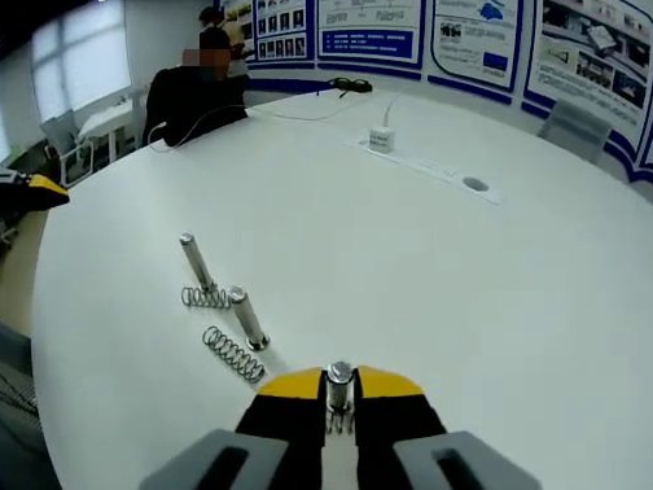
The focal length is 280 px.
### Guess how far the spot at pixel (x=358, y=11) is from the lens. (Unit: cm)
About 176.4 cm

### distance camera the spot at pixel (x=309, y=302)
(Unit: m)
About 0.214 m

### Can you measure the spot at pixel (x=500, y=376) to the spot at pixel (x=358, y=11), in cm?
About 272.9 cm

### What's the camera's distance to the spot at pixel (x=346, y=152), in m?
About 0.439 m

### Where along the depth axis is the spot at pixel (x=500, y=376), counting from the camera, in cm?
About 15.1 cm

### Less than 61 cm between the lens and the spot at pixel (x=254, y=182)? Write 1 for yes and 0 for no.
1

